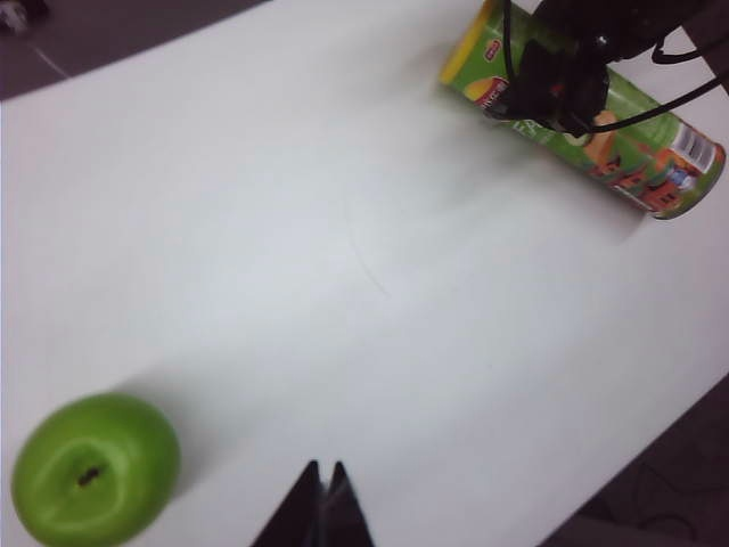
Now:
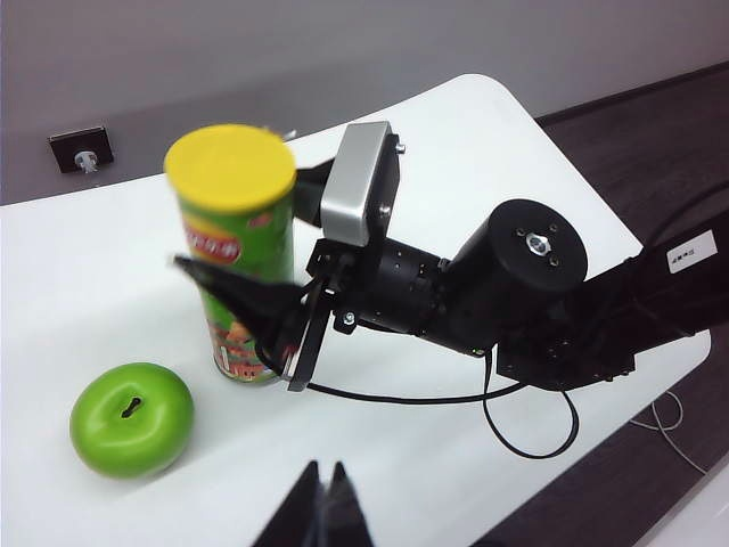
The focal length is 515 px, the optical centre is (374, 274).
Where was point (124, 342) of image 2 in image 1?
[76, 338]
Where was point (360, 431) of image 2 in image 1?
[394, 427]
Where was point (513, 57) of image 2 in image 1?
out of view
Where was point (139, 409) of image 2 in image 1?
[99, 473]
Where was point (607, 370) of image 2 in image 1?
moved
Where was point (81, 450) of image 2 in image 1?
[33, 531]
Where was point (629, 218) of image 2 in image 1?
hidden
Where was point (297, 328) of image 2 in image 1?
moved
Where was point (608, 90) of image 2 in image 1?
out of view
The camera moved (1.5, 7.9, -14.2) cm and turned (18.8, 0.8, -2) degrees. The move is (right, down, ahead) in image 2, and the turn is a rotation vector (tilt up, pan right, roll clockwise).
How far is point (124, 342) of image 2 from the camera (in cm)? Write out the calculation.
In image 1: (76, 338)
Lens distortion: small
With the camera's turn undone = (76, 338) rotated by (-18.8, -0.8, 2) degrees = (30, 513)
Disparity in y = 513 - 342 = 171 px
Pixels from centre = 513 - 274 = 239 px
Depth = (focal length · move down - pixels from centre · move ahead) / disparity = (515 · 7.9 - 239 · (-14.2)) / 171 = (4068.5 - (-3393.8)) / 171 = 7462.3 / 171 = 43.6 cm
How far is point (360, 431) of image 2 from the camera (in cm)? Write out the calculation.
In image 1: (394, 427)
Lens distortion: small
With the camera's turn undone = (394, 427) rotated by (-18.8, -0.8, 2) degrees = (380, 640)
Disparity in y = 640 - 431 = 209 px
Pixels from centre = 640 - 274 = 366 px
Depth = (focal length · move down - pixels from centre · move ahead) / disparity = (515 · 7.9 - 366 · (-14.2)) / 209 = (4068.5 - (-5197.2)) / 209 = 9265.7 / 209 = 44.3 cm
